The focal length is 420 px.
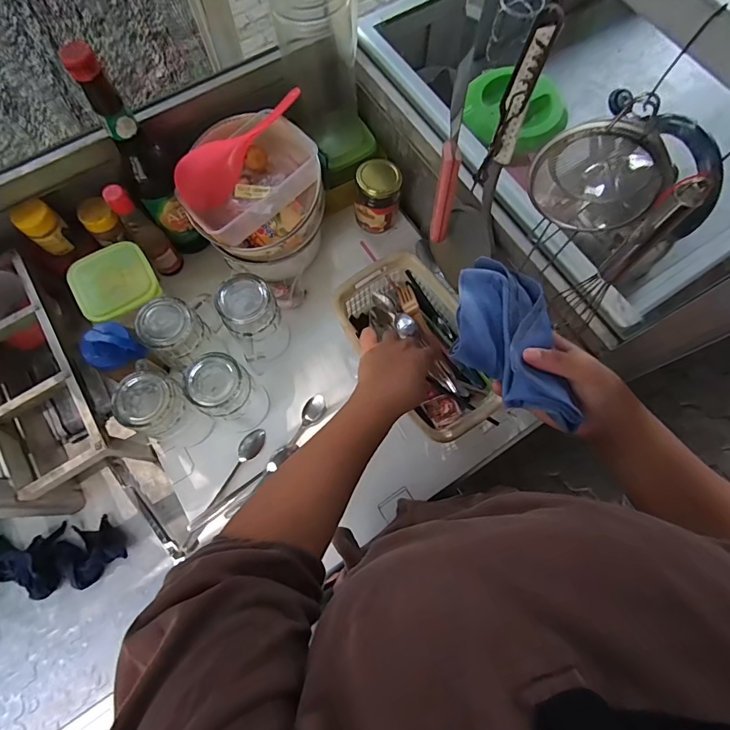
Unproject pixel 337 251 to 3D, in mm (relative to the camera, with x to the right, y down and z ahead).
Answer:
(-45, -184, 681)

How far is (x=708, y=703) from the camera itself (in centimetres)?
15.9

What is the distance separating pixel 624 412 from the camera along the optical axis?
0.371m

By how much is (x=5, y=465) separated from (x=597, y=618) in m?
0.571

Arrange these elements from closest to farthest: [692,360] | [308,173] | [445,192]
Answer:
[445,192]
[308,173]
[692,360]

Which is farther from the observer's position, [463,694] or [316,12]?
[316,12]

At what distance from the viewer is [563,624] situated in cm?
19.5

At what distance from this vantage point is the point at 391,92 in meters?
0.526

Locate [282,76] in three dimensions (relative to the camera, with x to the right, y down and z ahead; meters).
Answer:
(-0.105, -0.365, 0.533)

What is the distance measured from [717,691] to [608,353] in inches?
12.95

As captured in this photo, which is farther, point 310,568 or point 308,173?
point 308,173

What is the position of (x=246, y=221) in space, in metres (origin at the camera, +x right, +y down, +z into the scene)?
(-0.150, -0.181, 0.533)

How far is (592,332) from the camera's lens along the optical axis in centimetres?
44.0

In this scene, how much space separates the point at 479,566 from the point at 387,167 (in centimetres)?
54.4

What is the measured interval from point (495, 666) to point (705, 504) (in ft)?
0.951

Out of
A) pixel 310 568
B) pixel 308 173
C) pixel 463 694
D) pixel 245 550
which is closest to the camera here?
pixel 463 694

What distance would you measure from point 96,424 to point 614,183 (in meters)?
0.708

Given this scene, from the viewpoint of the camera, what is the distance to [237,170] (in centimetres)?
53.7

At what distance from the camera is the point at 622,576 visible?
0.684 feet

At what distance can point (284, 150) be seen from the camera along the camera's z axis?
0.582m

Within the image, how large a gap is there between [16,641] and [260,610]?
1.481ft

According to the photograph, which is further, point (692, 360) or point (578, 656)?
point (692, 360)

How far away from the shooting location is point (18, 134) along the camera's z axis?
1.759 ft
